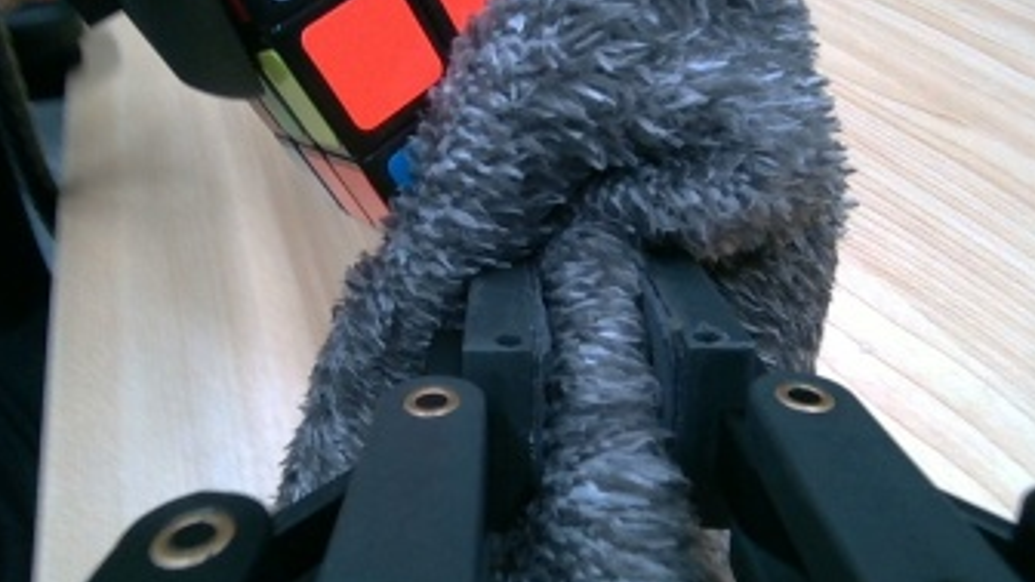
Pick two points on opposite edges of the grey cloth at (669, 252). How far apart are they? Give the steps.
Physical span ≈ 6.7 cm
Edges: (413, 162), (825, 308)
Apparent span = √((825 − 413)² + (308 − 162)²) = 437 px
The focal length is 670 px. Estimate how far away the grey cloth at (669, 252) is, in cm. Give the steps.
Distance from the camera = focal length × physical span ÷ apparent span = 670 × 6.7 ÷ 437 = 10.3 cm
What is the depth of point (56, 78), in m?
0.357
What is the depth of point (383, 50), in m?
0.121
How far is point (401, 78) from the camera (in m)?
0.124
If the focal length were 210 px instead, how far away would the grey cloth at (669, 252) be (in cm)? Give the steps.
Distance from the camera = focal length × physical span ÷ apparent span = 210 × 6.7 ÷ 437 = 3.2 cm
